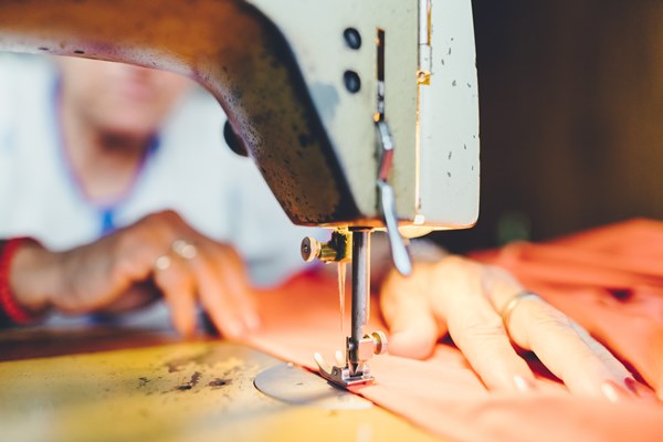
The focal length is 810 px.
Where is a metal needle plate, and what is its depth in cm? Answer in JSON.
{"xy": [306, 389], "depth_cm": 32.6}
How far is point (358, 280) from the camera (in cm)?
32.4
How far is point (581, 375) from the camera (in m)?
0.32
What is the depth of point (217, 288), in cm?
44.8
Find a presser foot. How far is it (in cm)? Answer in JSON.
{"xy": [348, 364], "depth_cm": 32.9}
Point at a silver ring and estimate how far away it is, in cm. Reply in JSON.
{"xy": [515, 304], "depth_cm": 37.3}
